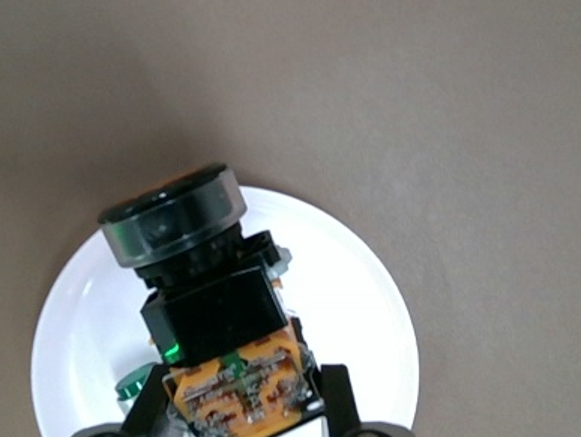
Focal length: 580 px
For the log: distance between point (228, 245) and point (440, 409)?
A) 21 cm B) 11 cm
A
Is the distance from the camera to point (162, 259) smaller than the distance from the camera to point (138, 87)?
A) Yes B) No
A
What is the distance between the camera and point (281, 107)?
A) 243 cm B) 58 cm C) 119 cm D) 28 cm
D
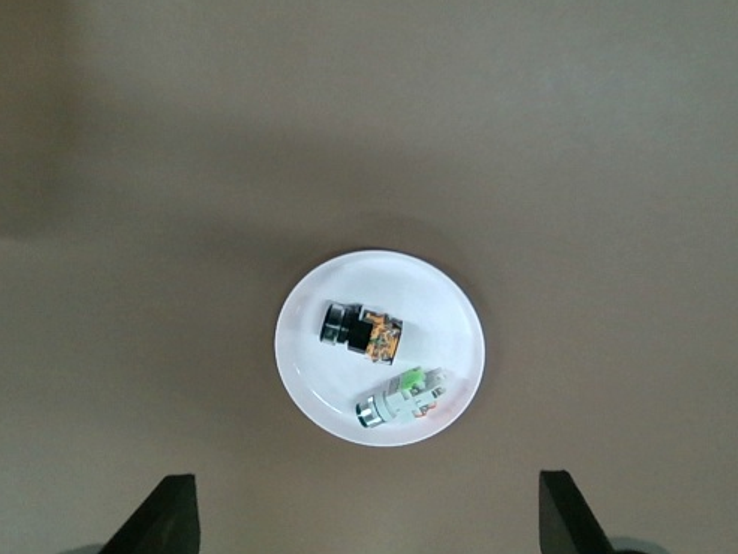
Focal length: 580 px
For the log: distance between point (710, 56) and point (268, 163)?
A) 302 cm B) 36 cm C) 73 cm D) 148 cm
B
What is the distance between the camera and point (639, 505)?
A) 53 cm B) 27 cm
A
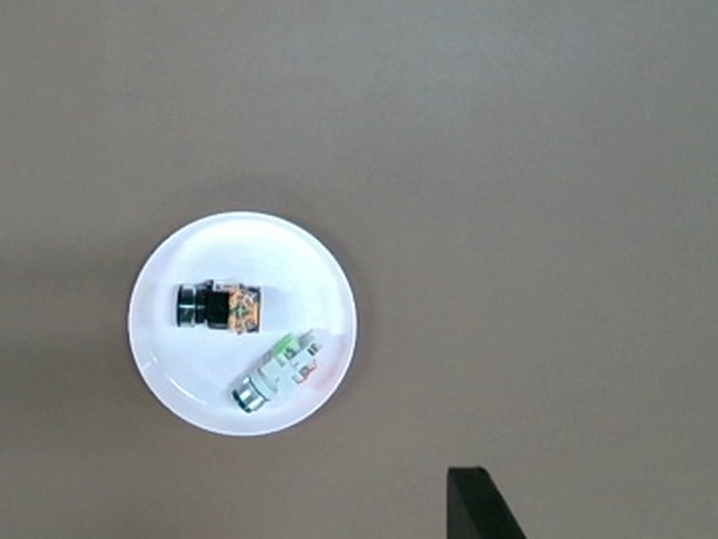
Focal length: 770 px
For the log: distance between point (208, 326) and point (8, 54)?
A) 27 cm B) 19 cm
A
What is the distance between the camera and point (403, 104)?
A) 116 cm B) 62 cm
B
